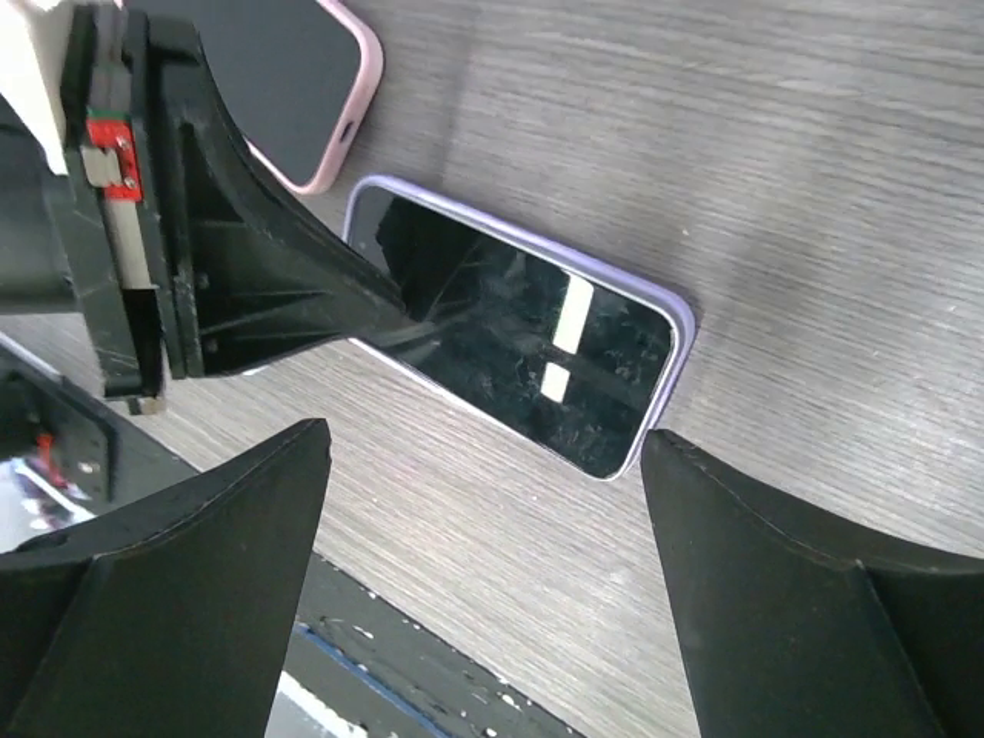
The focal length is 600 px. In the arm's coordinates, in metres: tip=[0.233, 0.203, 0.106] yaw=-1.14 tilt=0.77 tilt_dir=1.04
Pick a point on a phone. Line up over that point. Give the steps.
Phone: at (565, 346)
Spot straight below the gripper: (595, 368)
Offset right in the image ≈ -0.011 m
Offset up in the image ≈ 0.006 m
Image right, in the arm's axes = (cos(yaw), sin(yaw)) = (cos(-1.14), sin(-1.14)) = (0.418, -0.909)
Image up, in the arm's axes = (-sin(yaw), cos(yaw)) = (0.909, 0.418)
Move = offset right × image right + offset up × image up = -0.011 × (0.418, -0.909) + 0.006 × (0.909, 0.418) = (0.001, 0.013) m
Goal = tip + move = (0.233, 0.203) + (0.001, 0.013) = (0.234, 0.216) m
Length of the move = √(0.001² + 0.013²) = 0.013 m
Already lined up (within 0.02 m)? 0.013 < 0.02, so yes
